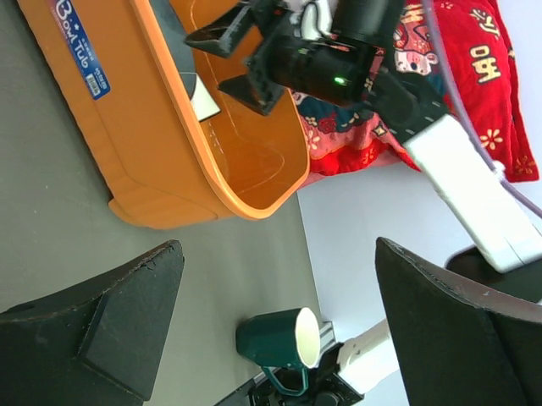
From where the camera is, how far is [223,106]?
1.718ft

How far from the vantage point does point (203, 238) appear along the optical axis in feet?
1.655

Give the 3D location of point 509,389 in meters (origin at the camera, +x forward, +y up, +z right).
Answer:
(0.065, -0.037, 0.046)

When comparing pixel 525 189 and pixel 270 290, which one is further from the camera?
pixel 525 189

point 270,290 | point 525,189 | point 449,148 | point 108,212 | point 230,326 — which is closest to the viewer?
point 449,148

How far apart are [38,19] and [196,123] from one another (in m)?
0.196

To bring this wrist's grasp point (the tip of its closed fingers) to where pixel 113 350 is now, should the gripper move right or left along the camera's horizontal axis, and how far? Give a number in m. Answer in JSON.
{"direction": "left", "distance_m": 0.044}

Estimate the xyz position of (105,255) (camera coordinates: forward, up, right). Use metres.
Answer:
(0.352, -0.056, -0.182)

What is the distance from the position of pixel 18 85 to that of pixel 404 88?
14.56 inches

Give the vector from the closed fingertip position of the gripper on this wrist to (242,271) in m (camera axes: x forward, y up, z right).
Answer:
(0.429, -0.099, -0.058)

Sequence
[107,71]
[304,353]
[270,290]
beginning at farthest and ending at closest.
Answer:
[270,290] → [304,353] → [107,71]

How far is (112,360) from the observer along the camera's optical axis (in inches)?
3.44

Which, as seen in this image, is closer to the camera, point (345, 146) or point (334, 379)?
point (334, 379)

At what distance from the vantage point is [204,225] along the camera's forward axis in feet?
1.687

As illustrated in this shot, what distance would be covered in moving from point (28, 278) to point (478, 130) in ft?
2.473

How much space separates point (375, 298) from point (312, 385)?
15.10 inches

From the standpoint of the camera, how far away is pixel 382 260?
0.138m

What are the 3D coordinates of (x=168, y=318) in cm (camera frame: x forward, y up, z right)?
(13.2, -4.6, -4.3)

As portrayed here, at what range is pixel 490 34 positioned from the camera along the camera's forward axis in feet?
2.168

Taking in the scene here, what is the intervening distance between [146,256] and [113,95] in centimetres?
23.2

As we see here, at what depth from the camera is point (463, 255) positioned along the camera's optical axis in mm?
418

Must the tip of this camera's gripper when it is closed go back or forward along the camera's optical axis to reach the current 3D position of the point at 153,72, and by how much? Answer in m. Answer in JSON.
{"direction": "forward", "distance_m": 0.115}

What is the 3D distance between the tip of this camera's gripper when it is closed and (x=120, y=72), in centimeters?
22.9

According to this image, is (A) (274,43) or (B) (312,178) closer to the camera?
(A) (274,43)

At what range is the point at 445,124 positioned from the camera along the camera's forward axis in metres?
0.324

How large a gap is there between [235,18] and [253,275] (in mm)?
415

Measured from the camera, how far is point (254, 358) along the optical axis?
49.6 centimetres
